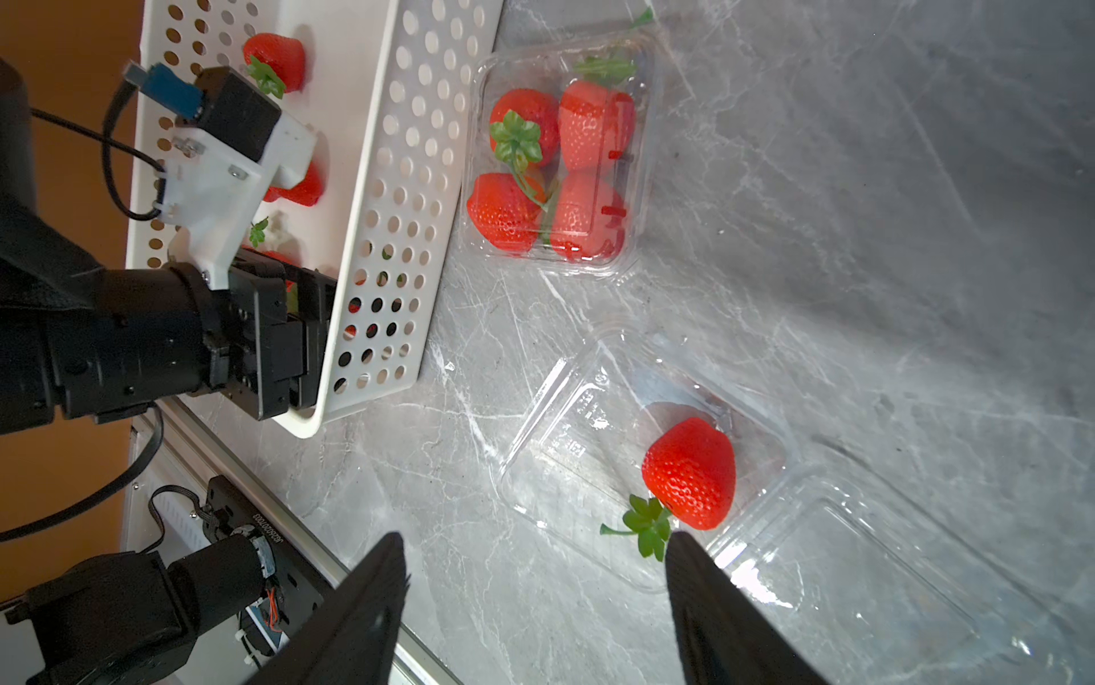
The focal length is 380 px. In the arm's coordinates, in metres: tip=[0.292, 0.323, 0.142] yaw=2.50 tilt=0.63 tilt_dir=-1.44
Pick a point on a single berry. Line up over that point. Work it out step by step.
Single berry: at (690, 471)
Going straight down, the gripper lands at: (646, 429)
Error right in the picture ≈ 0.026 m
Error up in the picture ≈ -0.005 m
Picture right, in the arm's axes = (cos(yaw), sin(yaw)) = (cos(2.50), sin(2.50)) = (-0.801, 0.598)
Picture up, in the arm's axes = (-sin(yaw), cos(yaw)) = (-0.598, -0.801)
Move = error right × picture right + error up × picture up = 0.026 × (-0.801, 0.598) + (-0.005) × (-0.598, -0.801) = (-0.018, 0.020) m
New position = tip + move = (0.292, 0.323) + (-0.018, 0.020) = (0.274, 0.343) m
Distance to move = √((-0.018)² + 0.020²) = 0.027 m
Lined up before moving (within 0.02 m)? 0.027 ≥ 0.02, so no
